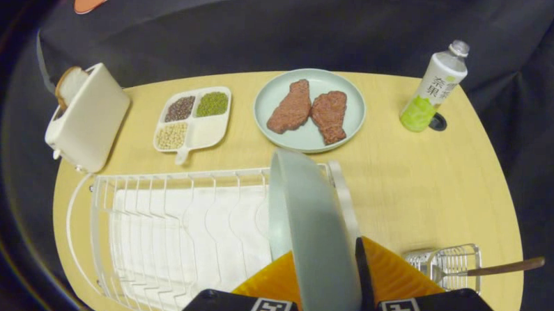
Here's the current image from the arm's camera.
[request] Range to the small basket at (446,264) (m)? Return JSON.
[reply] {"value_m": 0.221}
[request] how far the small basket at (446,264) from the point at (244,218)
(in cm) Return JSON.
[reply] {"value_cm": 31.6}
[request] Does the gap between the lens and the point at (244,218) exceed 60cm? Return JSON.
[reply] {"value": false}
